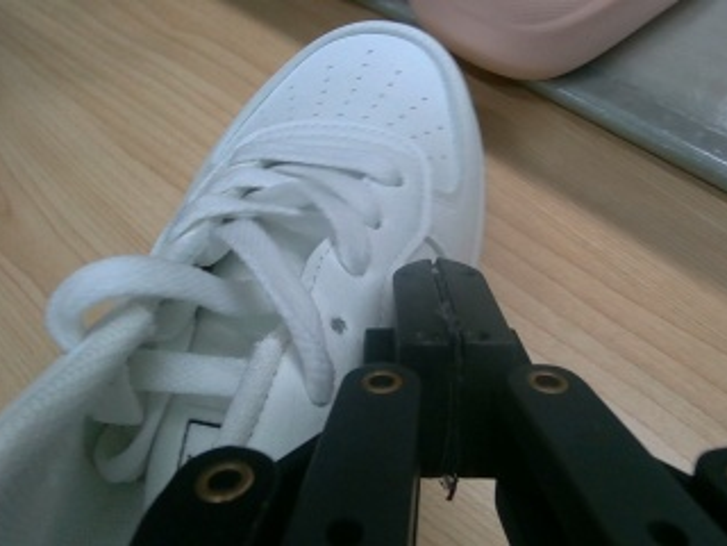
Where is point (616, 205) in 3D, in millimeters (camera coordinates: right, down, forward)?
(106, -28, 199)

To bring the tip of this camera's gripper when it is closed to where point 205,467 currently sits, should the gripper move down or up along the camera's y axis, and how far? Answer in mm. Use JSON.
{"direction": "down", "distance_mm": 17}

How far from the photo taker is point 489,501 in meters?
0.154

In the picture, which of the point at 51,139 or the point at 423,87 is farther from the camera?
the point at 51,139

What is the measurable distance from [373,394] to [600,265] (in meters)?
0.150

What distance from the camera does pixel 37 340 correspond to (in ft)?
0.634

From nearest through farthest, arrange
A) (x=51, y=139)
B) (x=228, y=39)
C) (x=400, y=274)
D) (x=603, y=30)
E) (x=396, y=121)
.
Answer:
(x=400, y=274), (x=396, y=121), (x=603, y=30), (x=51, y=139), (x=228, y=39)

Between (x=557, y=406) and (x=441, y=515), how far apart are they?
0.346 ft

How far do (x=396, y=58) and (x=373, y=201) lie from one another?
0.225ft

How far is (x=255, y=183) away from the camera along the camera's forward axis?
0.418ft

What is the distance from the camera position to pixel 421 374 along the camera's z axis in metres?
0.080

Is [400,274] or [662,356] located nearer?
[400,274]

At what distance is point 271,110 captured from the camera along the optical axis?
0.169 meters

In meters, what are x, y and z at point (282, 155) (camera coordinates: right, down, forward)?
(-0.022, -0.032, 0.137)

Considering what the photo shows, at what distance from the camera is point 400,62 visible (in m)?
0.169

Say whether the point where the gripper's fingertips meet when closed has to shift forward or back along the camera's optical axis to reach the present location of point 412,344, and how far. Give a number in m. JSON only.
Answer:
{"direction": "back", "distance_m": 0.031}

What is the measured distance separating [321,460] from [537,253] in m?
0.156

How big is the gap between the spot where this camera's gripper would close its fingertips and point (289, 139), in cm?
6.7

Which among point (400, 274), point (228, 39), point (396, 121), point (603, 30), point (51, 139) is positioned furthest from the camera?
point (228, 39)

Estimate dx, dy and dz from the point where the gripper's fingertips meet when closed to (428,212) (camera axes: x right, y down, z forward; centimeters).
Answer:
(0.3, -2.3, 2.5)

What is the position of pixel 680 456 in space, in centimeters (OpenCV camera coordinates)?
(10.4, 6.0, 15.5)

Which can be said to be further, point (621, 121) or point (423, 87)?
point (621, 121)

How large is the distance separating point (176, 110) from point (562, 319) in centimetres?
20.1

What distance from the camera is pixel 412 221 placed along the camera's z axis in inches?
5.25

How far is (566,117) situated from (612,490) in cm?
20.8

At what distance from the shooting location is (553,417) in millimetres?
63

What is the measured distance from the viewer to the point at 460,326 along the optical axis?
86 millimetres
